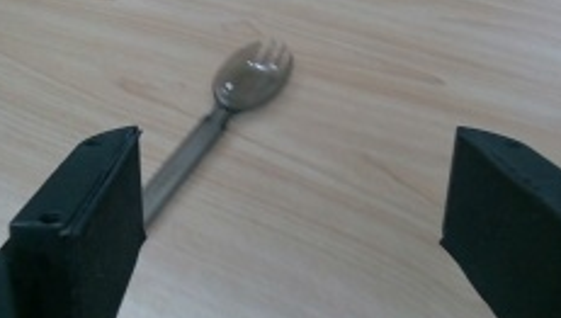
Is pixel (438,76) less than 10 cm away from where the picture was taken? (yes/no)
No.
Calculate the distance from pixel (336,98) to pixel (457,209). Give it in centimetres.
About 15 cm apart.
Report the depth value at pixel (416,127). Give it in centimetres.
23 cm.
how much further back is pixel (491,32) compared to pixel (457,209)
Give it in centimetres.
17 cm farther.
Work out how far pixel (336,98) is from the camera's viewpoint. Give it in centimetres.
Looks like 24 cm.
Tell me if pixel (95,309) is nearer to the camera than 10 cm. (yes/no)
Yes.
